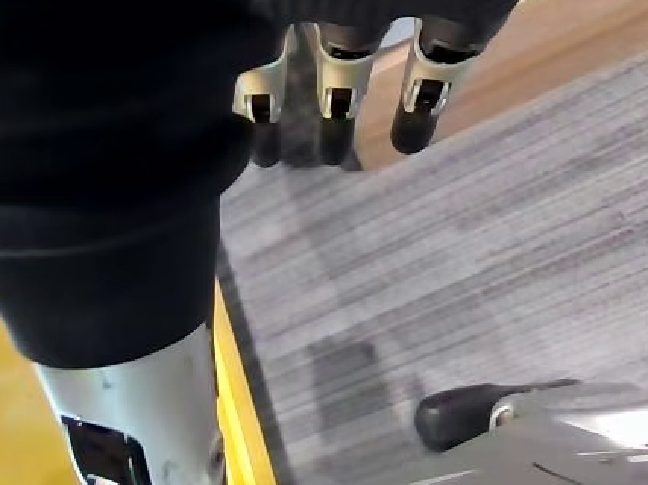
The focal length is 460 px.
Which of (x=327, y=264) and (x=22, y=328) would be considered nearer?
(x=22, y=328)

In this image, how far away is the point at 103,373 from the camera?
5.9 centimetres

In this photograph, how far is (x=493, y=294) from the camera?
59.2 centimetres

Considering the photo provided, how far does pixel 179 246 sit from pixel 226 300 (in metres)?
0.642

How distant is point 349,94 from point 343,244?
1.615 feet

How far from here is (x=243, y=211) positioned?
2.353ft

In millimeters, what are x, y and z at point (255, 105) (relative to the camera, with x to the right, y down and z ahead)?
(-21, -43, 144)

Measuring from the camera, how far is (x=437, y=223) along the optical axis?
636mm

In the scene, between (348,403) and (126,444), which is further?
(348,403)

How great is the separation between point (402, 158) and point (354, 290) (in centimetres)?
19.9

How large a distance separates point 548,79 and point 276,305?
459 millimetres

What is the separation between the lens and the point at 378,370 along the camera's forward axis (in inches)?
23.52

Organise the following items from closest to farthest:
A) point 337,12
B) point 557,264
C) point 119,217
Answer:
1. point 119,217
2. point 337,12
3. point 557,264

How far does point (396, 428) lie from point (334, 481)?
0.335 feet

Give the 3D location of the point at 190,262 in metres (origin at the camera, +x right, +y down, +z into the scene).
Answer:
(-0.017, 0.003, 0.059)

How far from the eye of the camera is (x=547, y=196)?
612 millimetres

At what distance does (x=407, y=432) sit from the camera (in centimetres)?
56.7

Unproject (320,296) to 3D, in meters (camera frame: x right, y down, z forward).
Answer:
(-0.005, 0.075, 0.646)

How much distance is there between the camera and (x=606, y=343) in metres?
0.549

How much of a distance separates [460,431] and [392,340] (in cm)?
12.8

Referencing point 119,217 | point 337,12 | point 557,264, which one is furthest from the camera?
point 557,264

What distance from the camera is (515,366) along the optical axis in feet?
1.845

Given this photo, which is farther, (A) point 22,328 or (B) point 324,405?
(B) point 324,405
